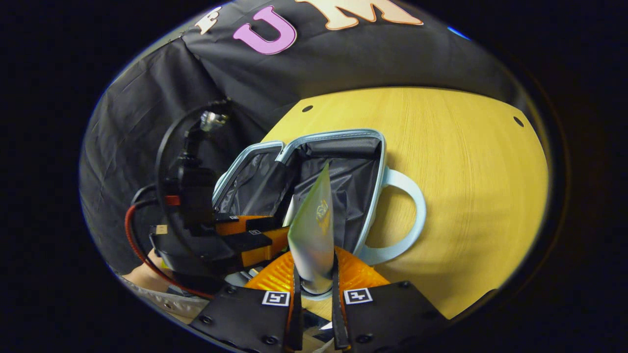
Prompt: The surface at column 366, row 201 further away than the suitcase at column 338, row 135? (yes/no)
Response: No

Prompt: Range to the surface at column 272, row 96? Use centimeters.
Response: 74.6 centimeters

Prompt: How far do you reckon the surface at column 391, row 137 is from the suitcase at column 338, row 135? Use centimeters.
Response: 15.1 centimeters

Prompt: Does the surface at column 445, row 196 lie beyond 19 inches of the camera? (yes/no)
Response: No

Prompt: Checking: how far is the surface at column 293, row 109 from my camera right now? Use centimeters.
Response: 73.5 centimeters

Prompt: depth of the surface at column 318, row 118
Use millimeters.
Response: 557 millimeters

